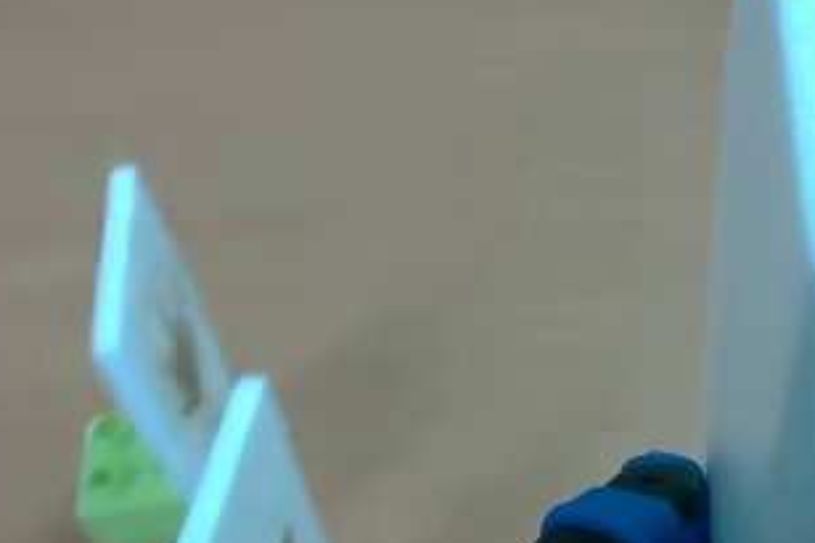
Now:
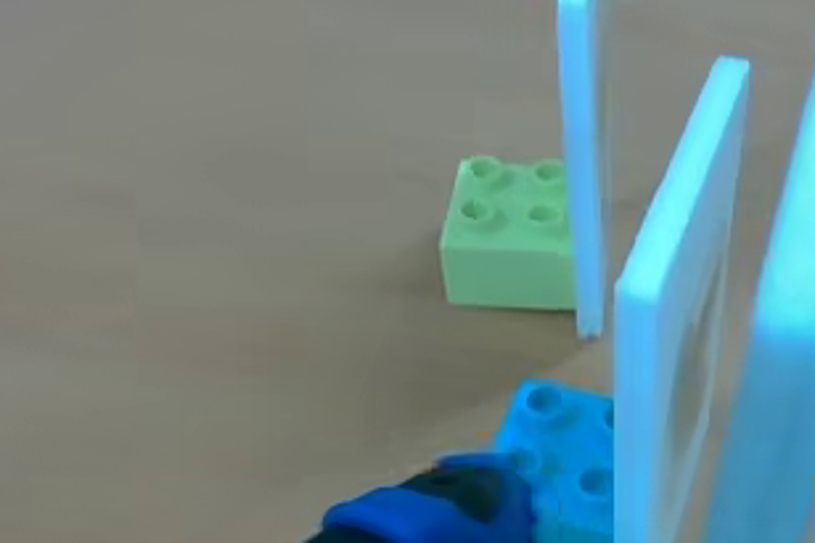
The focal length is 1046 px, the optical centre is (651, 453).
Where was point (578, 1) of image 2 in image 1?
[111, 349]
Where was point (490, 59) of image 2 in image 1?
hidden
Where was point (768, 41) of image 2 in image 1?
[381, 219]
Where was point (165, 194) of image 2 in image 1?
out of view
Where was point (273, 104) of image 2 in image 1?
out of view
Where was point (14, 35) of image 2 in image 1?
out of view
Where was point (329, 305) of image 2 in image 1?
out of view
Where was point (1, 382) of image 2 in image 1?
out of view
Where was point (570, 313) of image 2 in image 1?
hidden
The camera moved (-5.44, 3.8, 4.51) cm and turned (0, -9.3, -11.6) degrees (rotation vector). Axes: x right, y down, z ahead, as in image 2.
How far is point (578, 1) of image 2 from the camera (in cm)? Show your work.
Same point in image 1: (111, 349)
Lens distortion: small
Corrected for the turn = (111, 349) rotated by (0, 9.3, 11.6) degrees = (339, 272)
Disparity in y = 272 - 1 = 271 px
Pixels from centre = 272 - 453 = -181 px
Depth = (focal length · move down - pixels from centre · move ahead) / disparity = (1046 · 3.8 - (-181) · 4.51) / 271 = (3974.8 - (-816.31)) / 271 = 4791.11 / 271 = 17.7 cm
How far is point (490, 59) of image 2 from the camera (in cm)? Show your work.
Same point in image 1: hidden, so can't triangulate
Depth by eye ≈ 31.5 cm
